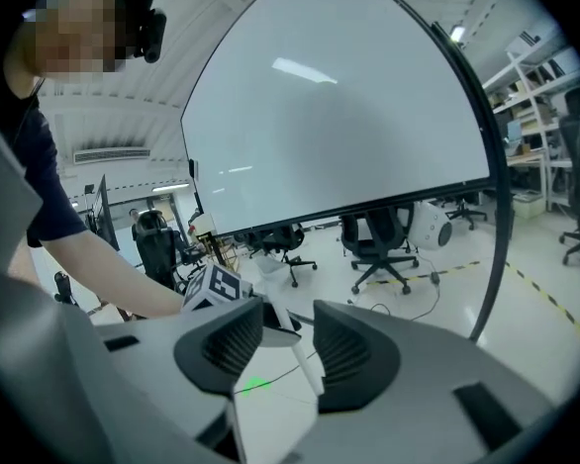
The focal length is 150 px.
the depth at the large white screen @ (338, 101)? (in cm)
24.8 centimeters
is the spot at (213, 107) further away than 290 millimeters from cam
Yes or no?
yes
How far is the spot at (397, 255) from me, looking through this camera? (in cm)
126.4 centimeters
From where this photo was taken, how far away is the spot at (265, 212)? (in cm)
51.3 centimeters
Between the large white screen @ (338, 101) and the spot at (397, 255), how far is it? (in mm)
1468 millimeters
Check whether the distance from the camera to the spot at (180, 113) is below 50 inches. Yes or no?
no
